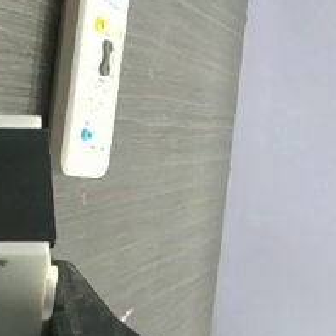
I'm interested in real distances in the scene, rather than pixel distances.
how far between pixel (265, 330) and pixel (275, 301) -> 3.2cm.
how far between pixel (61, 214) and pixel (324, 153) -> 44.2cm.
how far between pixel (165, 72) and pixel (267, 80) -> 26.9cm.
